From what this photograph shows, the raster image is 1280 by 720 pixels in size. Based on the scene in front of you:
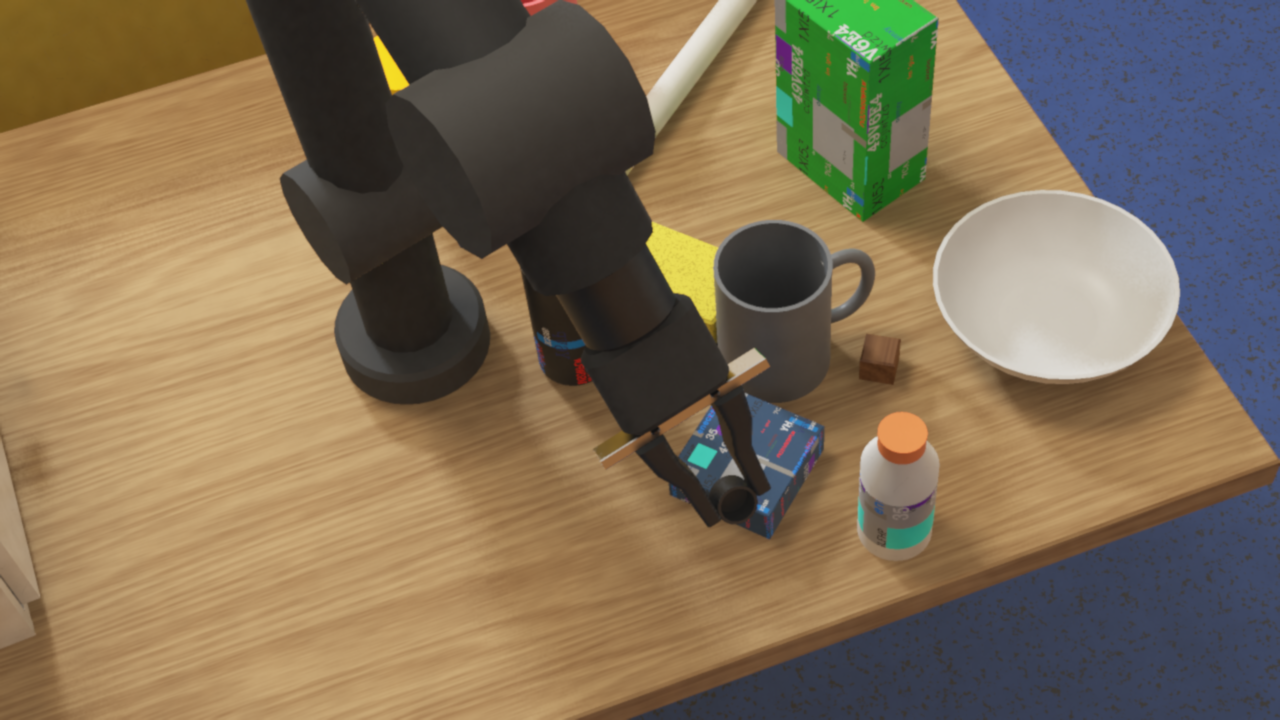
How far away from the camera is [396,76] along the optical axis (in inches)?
51.38

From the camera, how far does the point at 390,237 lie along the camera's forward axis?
44.69 inches

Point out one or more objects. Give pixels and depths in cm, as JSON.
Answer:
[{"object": "box", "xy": [855, 96], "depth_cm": 124.0}, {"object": "bottle", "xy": [897, 489], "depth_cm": 109.7}]

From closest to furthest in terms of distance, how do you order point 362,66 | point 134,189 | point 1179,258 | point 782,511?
point 362,66
point 782,511
point 134,189
point 1179,258

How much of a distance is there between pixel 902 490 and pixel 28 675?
1.894ft

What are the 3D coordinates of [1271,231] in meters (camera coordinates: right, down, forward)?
(0.836, -0.170, 2.354)

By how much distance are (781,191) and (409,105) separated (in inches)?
24.84

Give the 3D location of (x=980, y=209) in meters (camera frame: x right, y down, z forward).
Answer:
(0.243, -0.108, 1.272)

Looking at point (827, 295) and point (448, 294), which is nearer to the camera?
point (827, 295)

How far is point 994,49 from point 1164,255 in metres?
1.41

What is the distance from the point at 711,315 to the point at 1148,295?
30.6cm

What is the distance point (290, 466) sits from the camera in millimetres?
1241

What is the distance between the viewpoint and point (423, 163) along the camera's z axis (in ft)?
2.60

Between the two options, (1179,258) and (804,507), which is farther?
(1179,258)

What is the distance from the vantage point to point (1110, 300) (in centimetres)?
126.7

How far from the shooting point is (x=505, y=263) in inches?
52.59

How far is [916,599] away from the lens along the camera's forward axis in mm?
1154

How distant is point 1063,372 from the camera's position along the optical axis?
123.0 centimetres
